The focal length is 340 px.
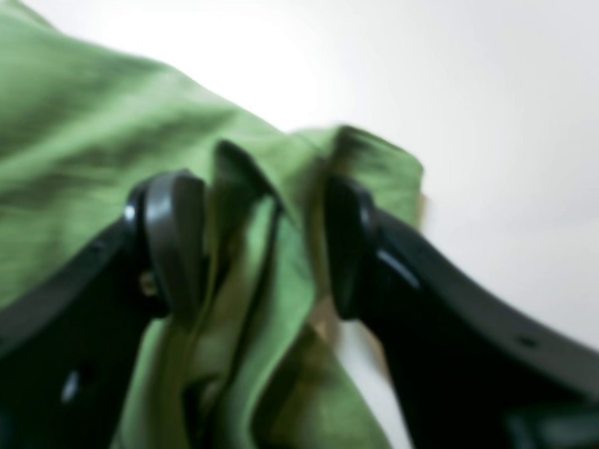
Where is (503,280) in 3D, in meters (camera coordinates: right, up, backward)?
(0.083, -0.023, -0.150)

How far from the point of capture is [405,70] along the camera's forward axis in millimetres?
159

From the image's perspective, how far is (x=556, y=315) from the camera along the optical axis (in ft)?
0.49

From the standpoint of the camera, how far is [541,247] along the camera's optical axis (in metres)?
0.15

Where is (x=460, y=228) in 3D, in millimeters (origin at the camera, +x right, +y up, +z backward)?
(67, -2, -152)

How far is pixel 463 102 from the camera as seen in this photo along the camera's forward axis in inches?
6.26

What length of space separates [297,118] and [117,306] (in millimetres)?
111

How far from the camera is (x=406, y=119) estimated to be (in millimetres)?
157

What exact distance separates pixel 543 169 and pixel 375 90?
7.8cm

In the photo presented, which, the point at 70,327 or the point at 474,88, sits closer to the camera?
the point at 70,327

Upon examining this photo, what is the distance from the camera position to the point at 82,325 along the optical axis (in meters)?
0.06

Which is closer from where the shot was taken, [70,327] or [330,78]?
[70,327]

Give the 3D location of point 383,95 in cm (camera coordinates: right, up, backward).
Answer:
(3.7, 5.7, -15.7)

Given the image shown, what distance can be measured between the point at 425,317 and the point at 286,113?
0.11m

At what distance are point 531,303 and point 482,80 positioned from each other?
3.86 inches

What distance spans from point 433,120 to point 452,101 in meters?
0.01

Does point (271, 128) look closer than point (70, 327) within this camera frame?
No

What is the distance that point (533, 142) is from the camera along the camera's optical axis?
0.16m

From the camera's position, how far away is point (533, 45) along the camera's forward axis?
163 millimetres

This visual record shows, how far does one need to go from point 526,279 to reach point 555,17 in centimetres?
11.9

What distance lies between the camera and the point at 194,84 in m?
0.15
